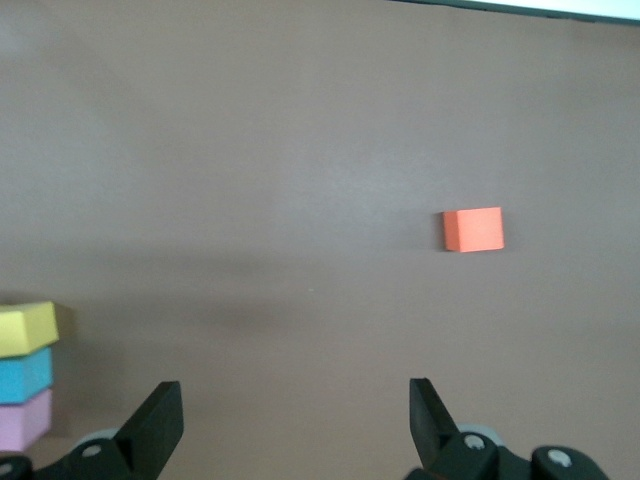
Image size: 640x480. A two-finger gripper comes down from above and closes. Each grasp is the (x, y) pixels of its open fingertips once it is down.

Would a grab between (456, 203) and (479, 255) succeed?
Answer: Yes

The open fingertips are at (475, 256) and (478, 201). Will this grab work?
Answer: Yes

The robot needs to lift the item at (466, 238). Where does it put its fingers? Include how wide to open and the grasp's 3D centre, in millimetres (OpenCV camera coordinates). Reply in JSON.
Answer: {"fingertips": [[462, 200], [479, 257]], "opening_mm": 88, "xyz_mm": [219, -18, 571]}

